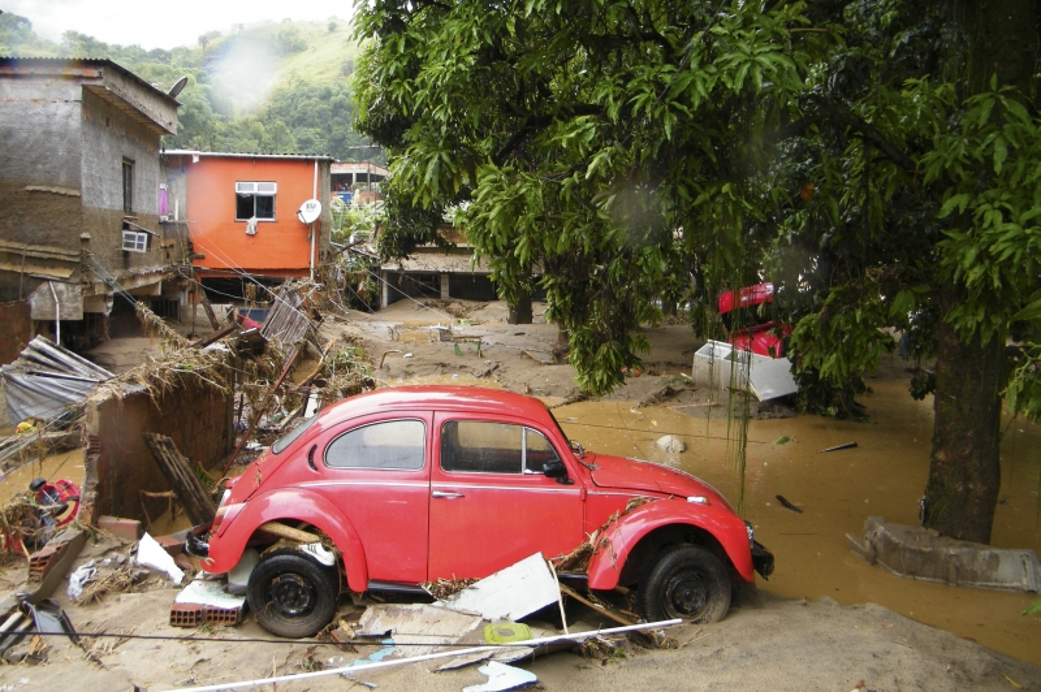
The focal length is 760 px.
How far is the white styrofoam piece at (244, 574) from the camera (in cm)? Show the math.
Edge pixels: (251, 548), (233, 594)
Actual size ≈ 34.8 cm
Size in the image = √((251 - 233)² + (594 - 548)²) = 49 px
Depth = focal length × actual size / size in the image = 760 × 34.8 / 49 = 539.8 cm
